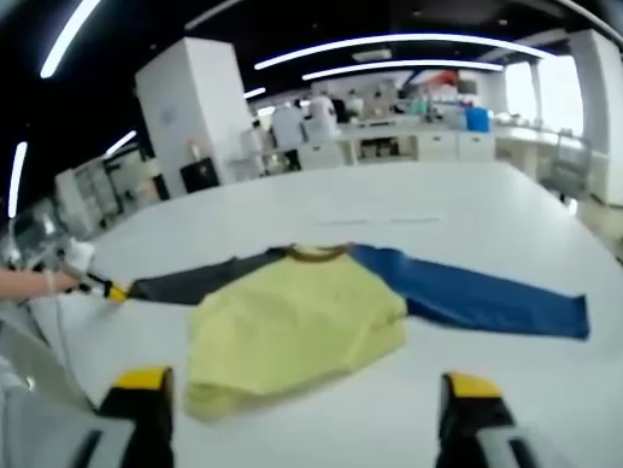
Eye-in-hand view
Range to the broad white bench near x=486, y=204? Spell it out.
Fifty-five centimetres.
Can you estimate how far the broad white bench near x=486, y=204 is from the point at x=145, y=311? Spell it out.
Eighty-five centimetres.
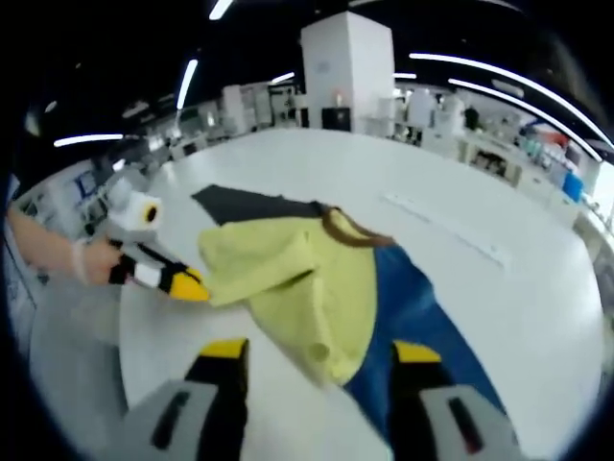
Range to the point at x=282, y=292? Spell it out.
Twenty-four centimetres.
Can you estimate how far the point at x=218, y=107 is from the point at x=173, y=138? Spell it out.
One hundred fifty-five centimetres.
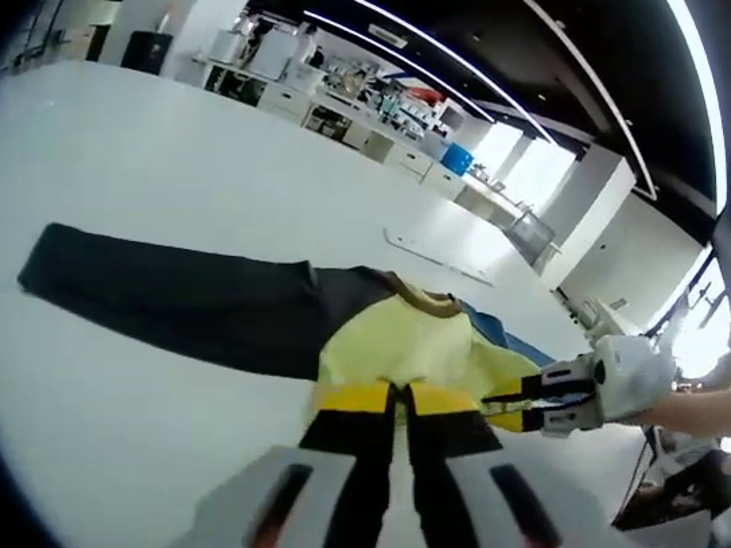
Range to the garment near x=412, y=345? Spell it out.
Thirty-two centimetres.
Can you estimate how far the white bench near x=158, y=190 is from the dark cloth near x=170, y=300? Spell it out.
Twenty centimetres.
